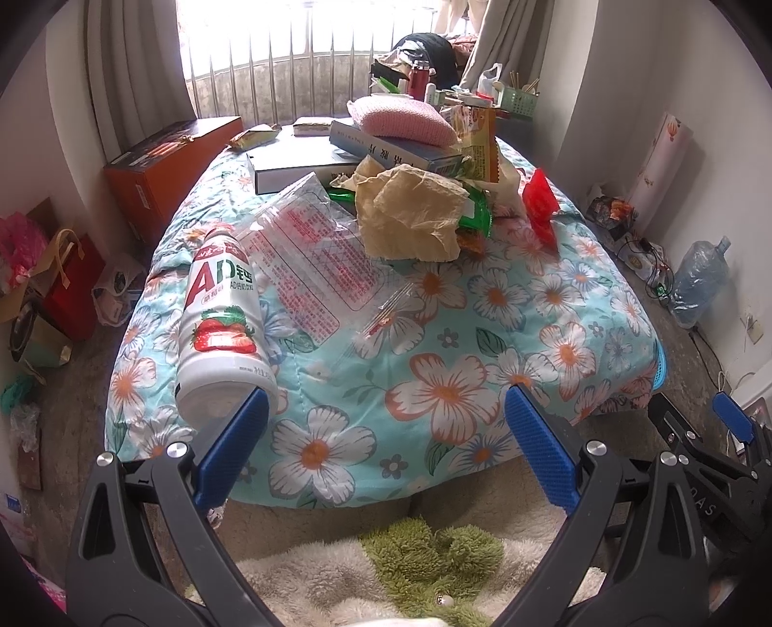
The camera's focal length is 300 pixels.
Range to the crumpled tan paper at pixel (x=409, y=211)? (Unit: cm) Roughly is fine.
The camera is 20 centimeters from the crumpled tan paper at pixel (x=409, y=211).

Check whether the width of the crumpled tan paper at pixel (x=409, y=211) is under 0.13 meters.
yes

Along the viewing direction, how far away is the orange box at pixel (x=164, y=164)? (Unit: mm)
It's roughly 642 millimeters from the lens.

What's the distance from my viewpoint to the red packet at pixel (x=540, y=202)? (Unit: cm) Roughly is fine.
Looks like 34 centimeters.

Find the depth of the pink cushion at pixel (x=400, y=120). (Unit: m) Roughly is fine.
0.24 meters.

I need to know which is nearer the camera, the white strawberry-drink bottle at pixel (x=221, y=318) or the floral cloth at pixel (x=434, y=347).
Pretty sure it's the white strawberry-drink bottle.

